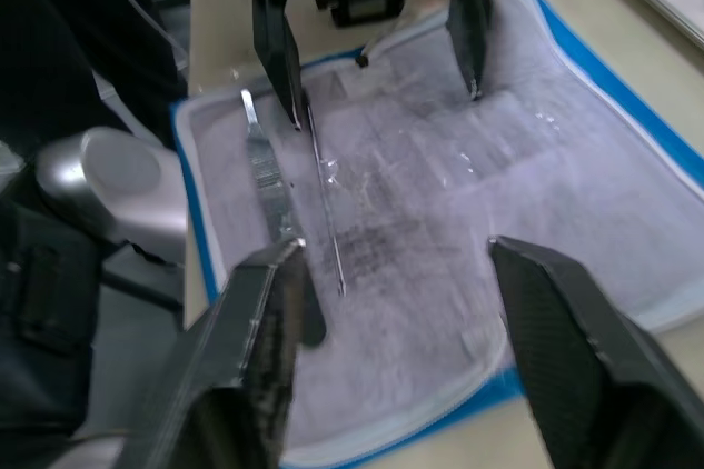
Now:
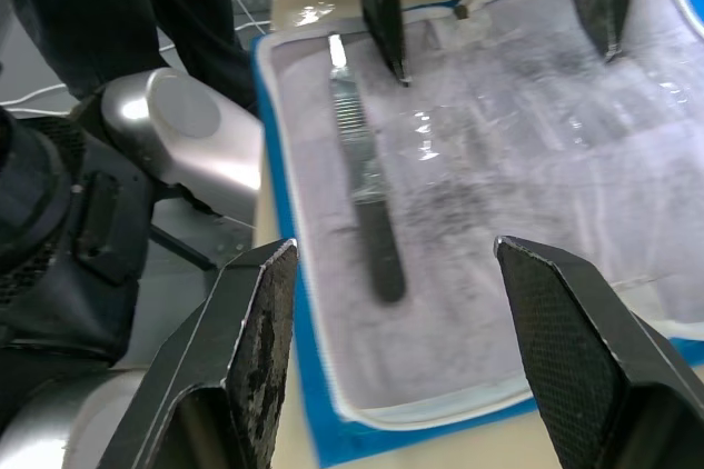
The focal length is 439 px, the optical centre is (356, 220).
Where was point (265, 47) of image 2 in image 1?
[182, 113]
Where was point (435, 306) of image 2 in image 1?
[351, 345]
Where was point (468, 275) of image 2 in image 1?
[380, 311]
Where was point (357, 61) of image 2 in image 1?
[271, 118]
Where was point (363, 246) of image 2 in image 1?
hidden
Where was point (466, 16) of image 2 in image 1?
[367, 64]
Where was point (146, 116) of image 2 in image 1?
[82, 179]
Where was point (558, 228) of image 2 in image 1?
[458, 257]
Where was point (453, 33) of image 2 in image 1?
[357, 82]
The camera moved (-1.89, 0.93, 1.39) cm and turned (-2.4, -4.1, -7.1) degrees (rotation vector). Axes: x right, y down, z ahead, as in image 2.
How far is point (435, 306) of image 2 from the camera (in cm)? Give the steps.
Match in image 1: (351, 345)
Lens distortion: small
Corrected for the turn = (351, 345) rotated by (2.4, 4.1, 7.1) degrees = (368, 326)
Parallax in x = 368 - 435 = -67 px
Pixels from centre = 368 - 356 = 12 px
Depth = (focal length * move right - pixels from centre * move ahead) / parallax = (439 * (-1.89) - 12 * 1.39) / (-67) = (-829.71 - 16.68) / (-67) = -846.39 / (-67) = 12.6 cm
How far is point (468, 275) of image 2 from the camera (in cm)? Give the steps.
Match in image 1: (380, 311)
Lens distortion: small
Corrected for the turn = (380, 311) rotated by (2.4, 4.1, 7.1) degrees = (401, 297)
Parallax in x = 401 - 468 = -67 px
Pixels from centre = 401 - 356 = 45 px
Depth = (focal length * move right - pixels from centre * move ahead) / parallax = (439 * (-1.89) - 45 * 1.39) / (-67) = (-829.71 - 62.55) / (-67) = -892.26 / (-67) = 13.3 cm
